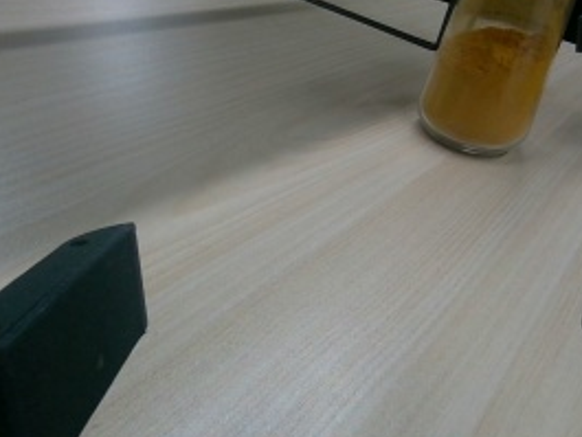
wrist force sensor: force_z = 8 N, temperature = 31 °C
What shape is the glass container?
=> It is roughly cylindrical with a round base.
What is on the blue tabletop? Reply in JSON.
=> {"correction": "the tabletop is not blue; it is pale with a wood-grain look", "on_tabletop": "a glass container of orange-yellow powder"}
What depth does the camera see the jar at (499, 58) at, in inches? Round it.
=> 12
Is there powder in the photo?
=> Yes, there is powder inside a glass container.
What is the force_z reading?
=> The force_z reading is 8 N.
